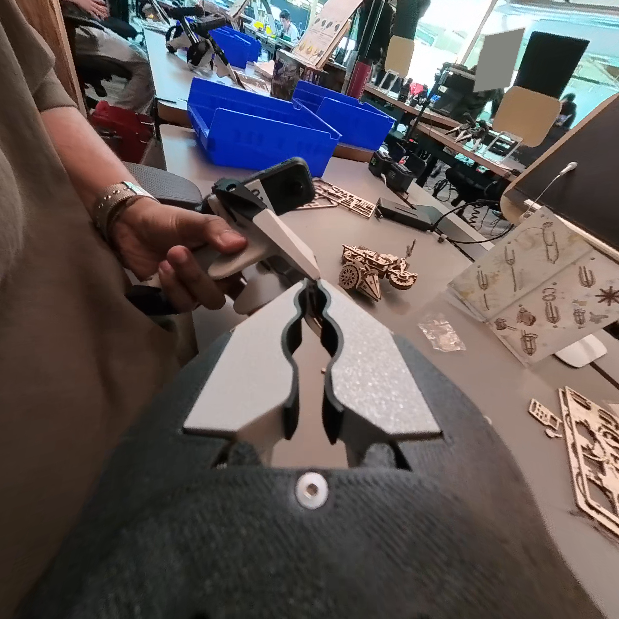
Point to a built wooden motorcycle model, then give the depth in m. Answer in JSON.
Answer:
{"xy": [374, 270], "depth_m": 0.378}

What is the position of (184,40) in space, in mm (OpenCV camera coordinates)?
(-498, -1077, 1068)

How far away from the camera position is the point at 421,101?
8.168ft

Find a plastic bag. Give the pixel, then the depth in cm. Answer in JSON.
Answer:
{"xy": [440, 335], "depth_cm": 37.6}

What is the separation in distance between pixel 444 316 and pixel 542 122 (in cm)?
183.2

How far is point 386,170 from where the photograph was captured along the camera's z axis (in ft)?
2.645

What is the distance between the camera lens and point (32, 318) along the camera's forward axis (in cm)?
14.9

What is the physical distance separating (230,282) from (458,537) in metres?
0.208

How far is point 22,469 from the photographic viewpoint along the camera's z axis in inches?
4.65

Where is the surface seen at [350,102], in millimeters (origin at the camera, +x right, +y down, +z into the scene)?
(152, -758, 970)

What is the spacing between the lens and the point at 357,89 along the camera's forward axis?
100.5cm

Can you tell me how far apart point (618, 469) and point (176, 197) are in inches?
24.15

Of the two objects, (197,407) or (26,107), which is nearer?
(197,407)

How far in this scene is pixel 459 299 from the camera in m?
0.461

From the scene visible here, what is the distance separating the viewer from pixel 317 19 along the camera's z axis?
1.104 m

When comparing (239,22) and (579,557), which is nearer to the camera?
(579,557)

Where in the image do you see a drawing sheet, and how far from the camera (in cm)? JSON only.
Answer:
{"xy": [547, 289], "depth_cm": 38.6}

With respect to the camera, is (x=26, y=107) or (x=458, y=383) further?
(x=458, y=383)

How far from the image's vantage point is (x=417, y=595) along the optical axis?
0.039 metres

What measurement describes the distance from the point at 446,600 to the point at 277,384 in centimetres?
5.1
